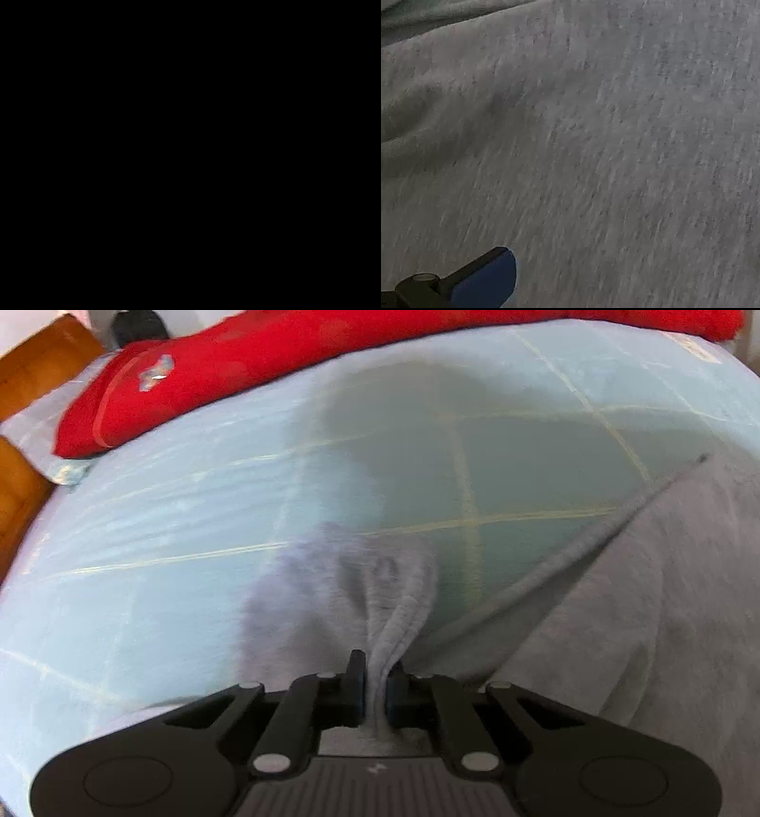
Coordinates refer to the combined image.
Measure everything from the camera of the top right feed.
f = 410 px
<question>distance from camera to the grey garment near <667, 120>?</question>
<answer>188mm</answer>
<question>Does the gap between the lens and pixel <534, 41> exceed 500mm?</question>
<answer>No</answer>
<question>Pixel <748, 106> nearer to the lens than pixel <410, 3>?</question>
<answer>Yes</answer>
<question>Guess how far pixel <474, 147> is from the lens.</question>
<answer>213mm</answer>
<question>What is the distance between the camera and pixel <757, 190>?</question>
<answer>163mm</answer>
